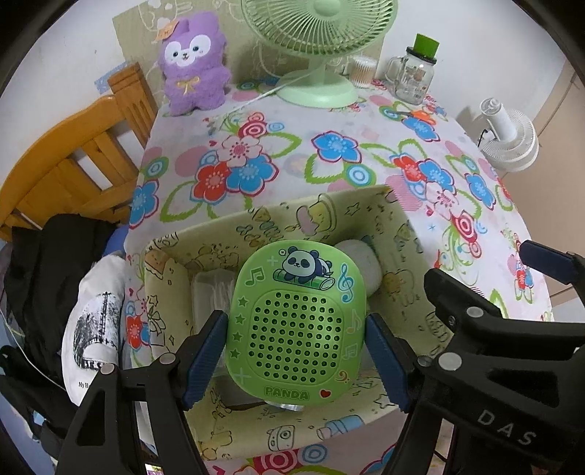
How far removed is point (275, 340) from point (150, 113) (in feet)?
1.74

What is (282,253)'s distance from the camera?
0.12m

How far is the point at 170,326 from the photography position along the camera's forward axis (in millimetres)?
134

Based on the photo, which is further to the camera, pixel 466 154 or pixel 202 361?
pixel 466 154

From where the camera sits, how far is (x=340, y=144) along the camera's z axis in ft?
1.03

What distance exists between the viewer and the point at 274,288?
0.12 m

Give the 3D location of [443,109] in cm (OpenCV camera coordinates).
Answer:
(39.9, -39.2, 40.6)

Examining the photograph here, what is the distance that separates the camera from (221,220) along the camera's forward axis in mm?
146

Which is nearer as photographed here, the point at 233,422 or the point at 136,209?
the point at 233,422

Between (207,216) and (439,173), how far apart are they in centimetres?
36.4

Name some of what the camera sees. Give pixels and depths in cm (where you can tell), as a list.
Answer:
- green lid [426, 45]
- cotton-swab tub [362, 71]: 36.3 cm
- clear container [212, 292]
- green panda speaker [296, 322]: 11.2 cm
- purple plush [193, 66]
- green fan [314, 37]

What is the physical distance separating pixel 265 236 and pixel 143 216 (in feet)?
0.69

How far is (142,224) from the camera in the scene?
255 millimetres

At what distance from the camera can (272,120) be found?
333mm

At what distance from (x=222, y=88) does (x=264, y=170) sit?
0.24m

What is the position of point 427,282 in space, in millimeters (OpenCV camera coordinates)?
(69, 14, 102)

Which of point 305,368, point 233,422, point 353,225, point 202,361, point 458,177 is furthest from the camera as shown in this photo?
point 458,177

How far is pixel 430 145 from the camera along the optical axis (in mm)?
331
